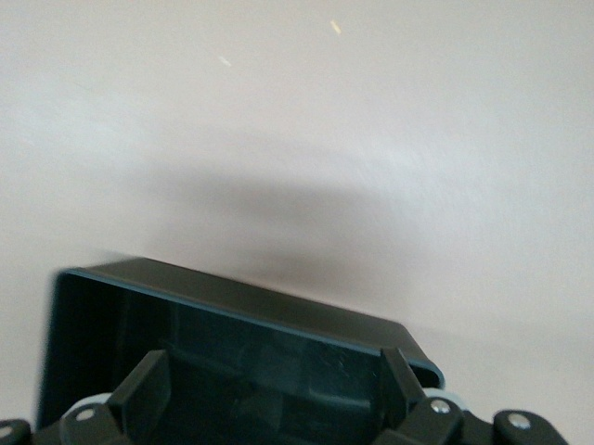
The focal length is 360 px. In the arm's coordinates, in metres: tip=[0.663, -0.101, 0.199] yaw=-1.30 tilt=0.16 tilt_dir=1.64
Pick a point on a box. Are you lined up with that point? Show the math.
Box: at (233, 311)
Where the gripper would land: (317, 265)
Gap right in the image ≈ -0.051 m
Gap up in the image ≈ -0.013 m
Image right, in the arm's axes = (cos(yaw), sin(yaw)) = (cos(-1.30), sin(-1.30)) = (0.267, -0.964)
Image up, in the arm's axes = (-sin(yaw), cos(yaw)) = (0.964, 0.267)
Move = gap right × image right + gap up × image up = -0.051 × (0.267, -0.964) + (-0.013) × (0.964, 0.267) = (-0.026, 0.046) m
Goal = tip + move = (0.663, -0.101) + (-0.026, 0.046) = (0.637, -0.055) m
Distance to move = √((-0.026)² + 0.046²) = 0.053 m
Lined up (within 0.02 m)? 0.053 ≥ 0.02, so no
